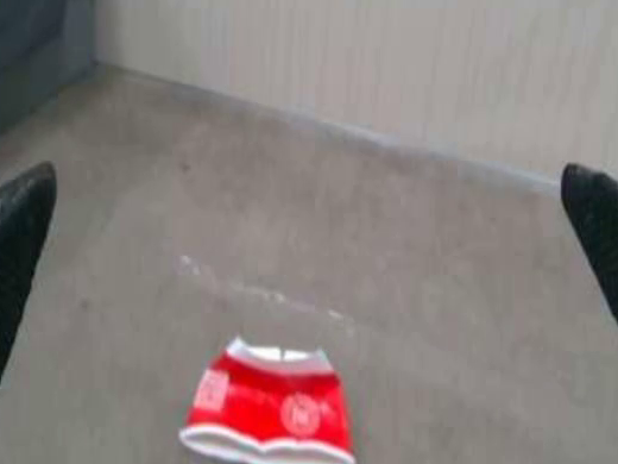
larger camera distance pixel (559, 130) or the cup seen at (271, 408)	pixel (559, 130)
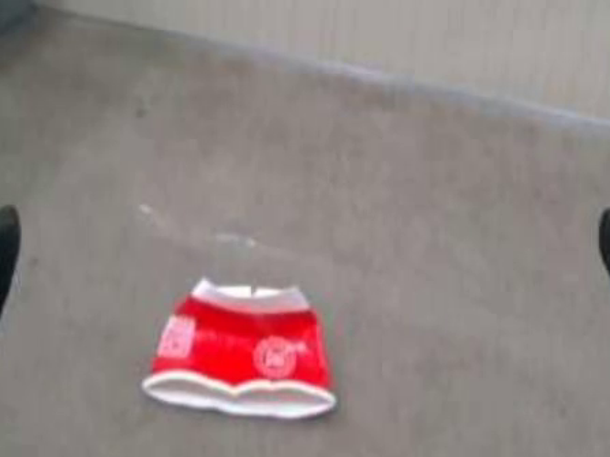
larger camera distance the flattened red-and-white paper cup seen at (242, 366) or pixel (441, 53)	pixel (441, 53)
